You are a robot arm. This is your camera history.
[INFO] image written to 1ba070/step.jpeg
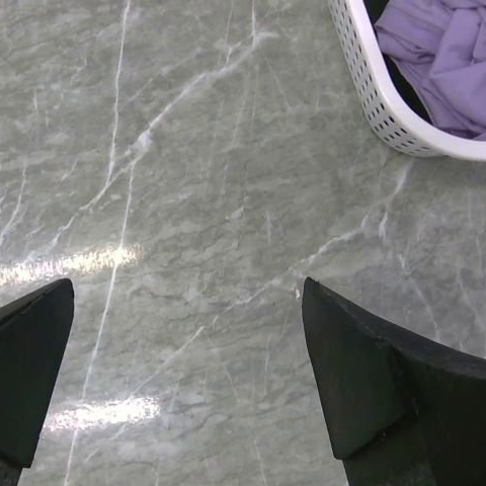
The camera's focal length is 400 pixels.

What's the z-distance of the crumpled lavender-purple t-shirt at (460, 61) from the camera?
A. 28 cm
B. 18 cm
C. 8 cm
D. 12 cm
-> A
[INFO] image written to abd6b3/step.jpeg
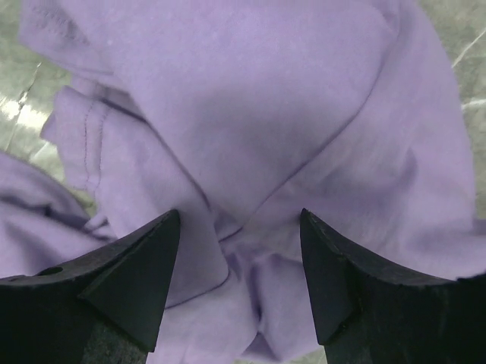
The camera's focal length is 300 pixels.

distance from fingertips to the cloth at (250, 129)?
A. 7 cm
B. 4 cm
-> B
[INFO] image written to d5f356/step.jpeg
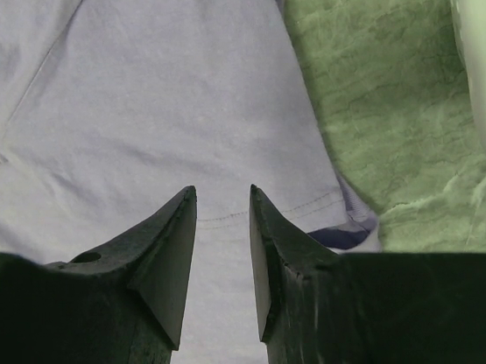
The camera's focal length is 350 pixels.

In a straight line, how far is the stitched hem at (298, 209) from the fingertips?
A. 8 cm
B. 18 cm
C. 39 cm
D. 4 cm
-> A
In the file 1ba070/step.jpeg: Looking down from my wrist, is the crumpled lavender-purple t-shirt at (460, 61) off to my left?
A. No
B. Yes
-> A
